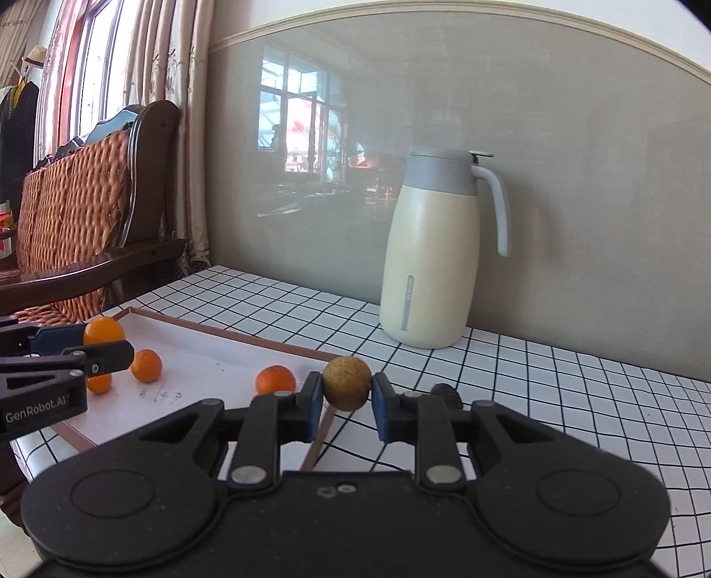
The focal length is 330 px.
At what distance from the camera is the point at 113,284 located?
24.34 inches

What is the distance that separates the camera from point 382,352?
1.474ft

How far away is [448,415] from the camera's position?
83 mm

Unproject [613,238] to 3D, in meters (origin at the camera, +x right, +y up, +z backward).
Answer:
(0.428, 0.102, -0.400)

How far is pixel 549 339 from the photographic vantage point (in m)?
0.499

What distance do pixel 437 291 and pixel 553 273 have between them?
0.227 m

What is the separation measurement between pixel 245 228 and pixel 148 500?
0.731 metres

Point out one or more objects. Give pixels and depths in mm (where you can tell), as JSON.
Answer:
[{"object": "black grid", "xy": [555, 400], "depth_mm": 349}, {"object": "big orange", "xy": [102, 331], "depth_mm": 170}, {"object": "round yellow-brown speckled fruit", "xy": [347, 383], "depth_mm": 133}, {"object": "mandarin", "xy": [276, 379], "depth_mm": 327}, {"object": "grey wall panel", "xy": [577, 156], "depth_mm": 389}, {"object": "dark wrinkled oval fruit", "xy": [447, 395]}]

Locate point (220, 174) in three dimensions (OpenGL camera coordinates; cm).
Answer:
(-29.7, 30.2, -70.0)

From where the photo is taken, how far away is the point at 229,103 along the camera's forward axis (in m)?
0.629

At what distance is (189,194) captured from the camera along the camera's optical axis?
69.6cm

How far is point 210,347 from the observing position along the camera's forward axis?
0.390m

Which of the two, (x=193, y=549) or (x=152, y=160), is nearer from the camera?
(x=193, y=549)

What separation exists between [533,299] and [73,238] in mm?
1129

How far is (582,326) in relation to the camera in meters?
0.466

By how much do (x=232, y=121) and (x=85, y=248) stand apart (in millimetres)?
497

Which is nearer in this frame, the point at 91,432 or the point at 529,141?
the point at 91,432

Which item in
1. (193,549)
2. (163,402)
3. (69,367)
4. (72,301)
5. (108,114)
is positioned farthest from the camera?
(108,114)
